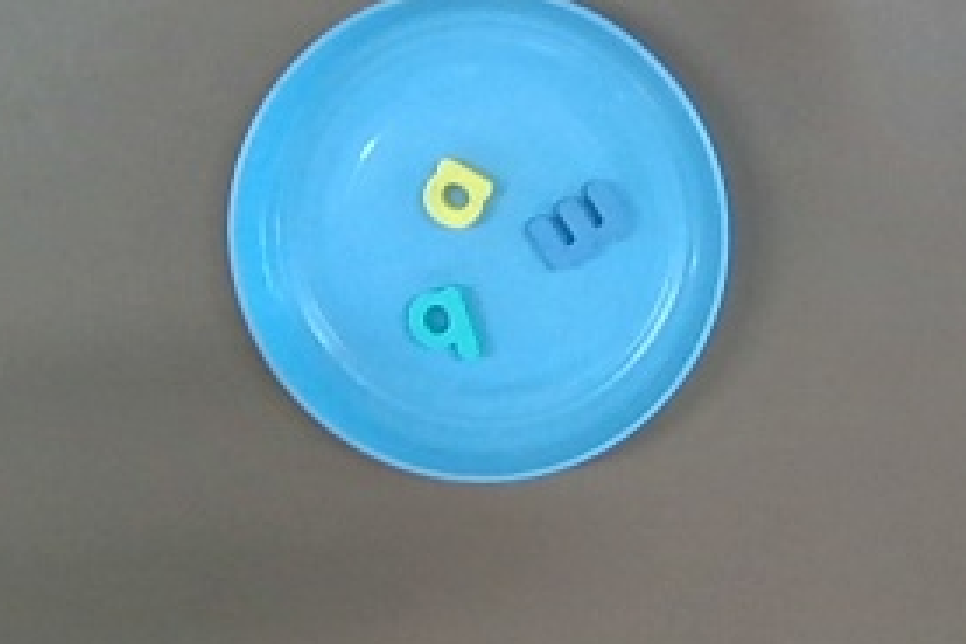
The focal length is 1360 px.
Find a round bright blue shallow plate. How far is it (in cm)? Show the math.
Pixel: (512, 82)
Edges: (301, 55), (655, 409)
Size in pixels = √((655 − 301)² + (409 − 55)²) = 501 px
Real size ≈ 19.7 cm
Distance = focal length × real size ÷ size in pixels = 1360 × 19.7 ÷ 501 = 53.5 cm
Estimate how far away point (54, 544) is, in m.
0.582
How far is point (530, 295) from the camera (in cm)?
55.9
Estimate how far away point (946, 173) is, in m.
0.556
